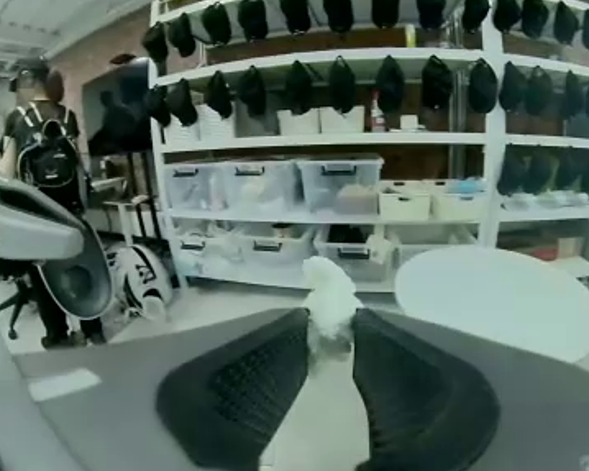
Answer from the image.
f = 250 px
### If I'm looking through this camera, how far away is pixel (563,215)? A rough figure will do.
97 cm

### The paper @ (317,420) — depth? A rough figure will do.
90 cm

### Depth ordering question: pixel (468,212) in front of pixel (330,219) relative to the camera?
Yes

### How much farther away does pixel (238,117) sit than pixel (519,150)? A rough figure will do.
43 cm

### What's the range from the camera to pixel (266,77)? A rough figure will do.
133 cm

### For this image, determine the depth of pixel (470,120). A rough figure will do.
139 cm

